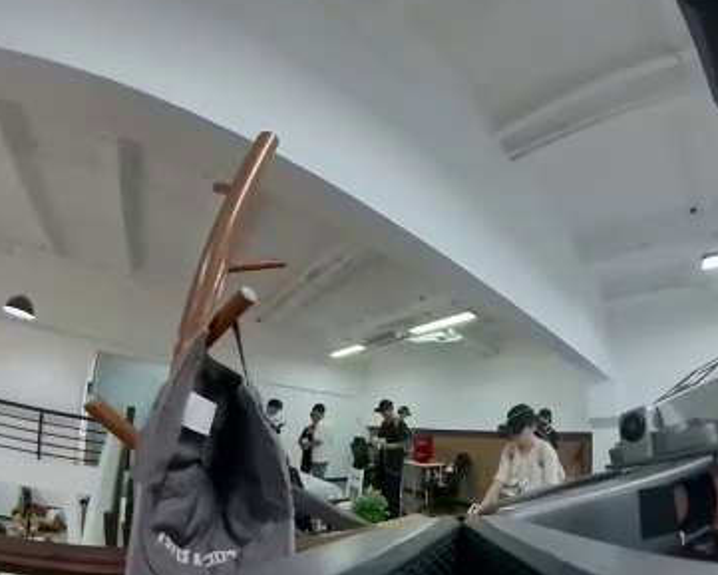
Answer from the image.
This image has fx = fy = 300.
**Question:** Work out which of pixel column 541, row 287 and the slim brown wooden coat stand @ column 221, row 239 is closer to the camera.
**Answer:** The slim brown wooden coat stand @ column 221, row 239 is closer to the camera.

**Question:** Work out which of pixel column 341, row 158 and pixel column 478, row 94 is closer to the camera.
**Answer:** Pixel column 341, row 158 is closer to the camera.

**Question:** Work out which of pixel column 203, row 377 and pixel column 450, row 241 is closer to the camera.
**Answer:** Pixel column 203, row 377 is closer to the camera.

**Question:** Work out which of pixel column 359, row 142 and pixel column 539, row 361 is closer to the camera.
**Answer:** Pixel column 359, row 142 is closer to the camera.

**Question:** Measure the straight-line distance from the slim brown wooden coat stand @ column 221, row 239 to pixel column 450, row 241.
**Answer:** ~118 cm

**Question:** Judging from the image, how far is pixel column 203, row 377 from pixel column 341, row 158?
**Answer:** My estimate is 104 cm.

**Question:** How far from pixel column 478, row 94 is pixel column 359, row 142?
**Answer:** 129 cm

